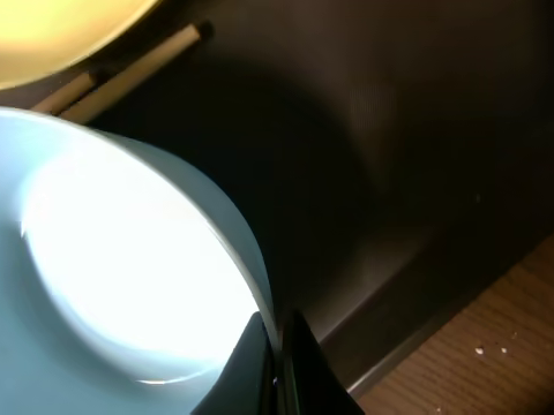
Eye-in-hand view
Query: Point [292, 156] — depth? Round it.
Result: Maybe 11 cm.
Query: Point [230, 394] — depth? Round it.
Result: Maybe 6 cm.
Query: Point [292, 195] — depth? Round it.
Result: Maybe 12 cm.
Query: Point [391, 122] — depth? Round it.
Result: Maybe 11 cm.
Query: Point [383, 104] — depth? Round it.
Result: Maybe 11 cm.
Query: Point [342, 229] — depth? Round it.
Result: Maybe 12 cm.
